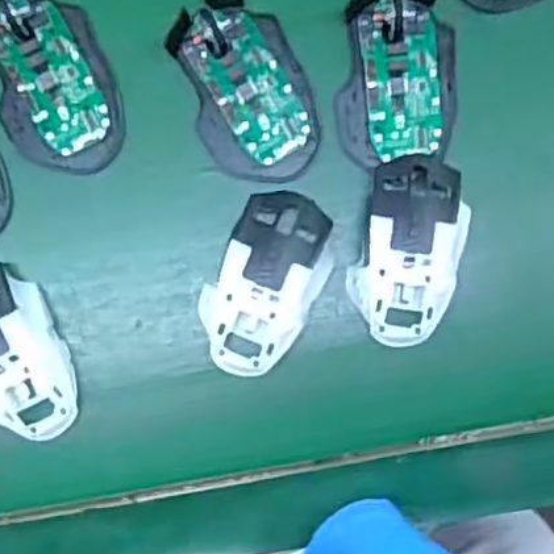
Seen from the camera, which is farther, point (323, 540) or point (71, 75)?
point (71, 75)

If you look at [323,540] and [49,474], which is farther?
[49,474]

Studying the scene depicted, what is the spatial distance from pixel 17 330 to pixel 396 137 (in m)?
0.263

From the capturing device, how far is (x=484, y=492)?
1.671ft

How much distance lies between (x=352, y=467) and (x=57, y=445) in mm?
193

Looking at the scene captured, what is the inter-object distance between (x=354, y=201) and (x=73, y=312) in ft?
0.639

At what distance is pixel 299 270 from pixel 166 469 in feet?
0.516

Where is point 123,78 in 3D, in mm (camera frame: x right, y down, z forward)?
(-96, -121, 522)

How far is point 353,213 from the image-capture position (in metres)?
0.516

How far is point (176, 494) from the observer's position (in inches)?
20.09

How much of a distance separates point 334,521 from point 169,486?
0.123 metres

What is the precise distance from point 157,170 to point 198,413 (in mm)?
157

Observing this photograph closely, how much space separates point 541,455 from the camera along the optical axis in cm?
51.2

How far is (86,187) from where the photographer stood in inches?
20.34

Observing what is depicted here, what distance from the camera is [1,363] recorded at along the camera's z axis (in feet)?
1.578

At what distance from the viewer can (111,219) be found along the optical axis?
20.29 inches

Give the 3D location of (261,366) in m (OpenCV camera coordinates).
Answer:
(-0.010, 0.058, 0.502)

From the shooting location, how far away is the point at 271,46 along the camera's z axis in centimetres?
52.3

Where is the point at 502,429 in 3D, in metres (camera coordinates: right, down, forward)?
(0.149, 0.101, 0.511)

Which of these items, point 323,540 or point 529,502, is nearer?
point 323,540

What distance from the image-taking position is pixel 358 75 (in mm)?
523
